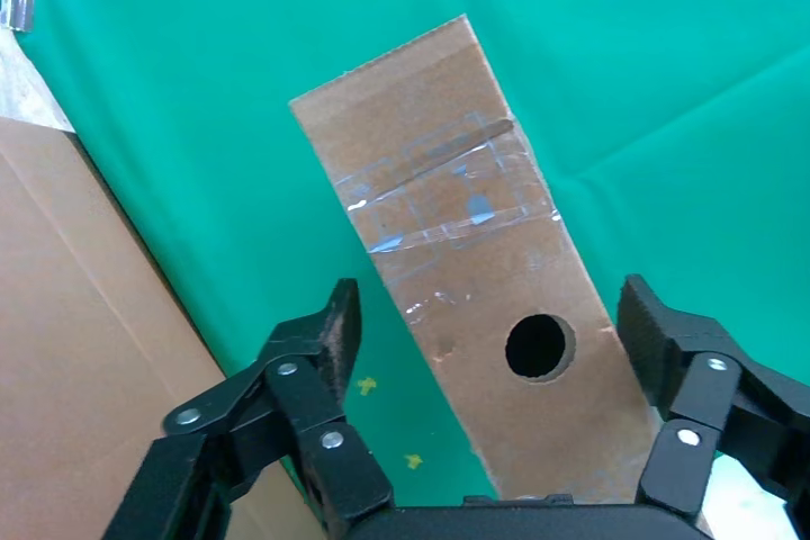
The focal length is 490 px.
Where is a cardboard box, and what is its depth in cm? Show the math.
Pixel: (412, 128)
Edge pixels: (410, 326), (571, 245)
Apparent span = sqrt((571 - 410)**2 + (326 - 245)**2) = 180 px
Actual span ~ 4.9 cm
Distance = focal length * actual span / apparent span = 490 * 4.9 / 180 = 13.3 cm
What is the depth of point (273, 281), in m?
0.364
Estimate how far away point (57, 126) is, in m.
0.333
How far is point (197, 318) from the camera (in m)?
0.364
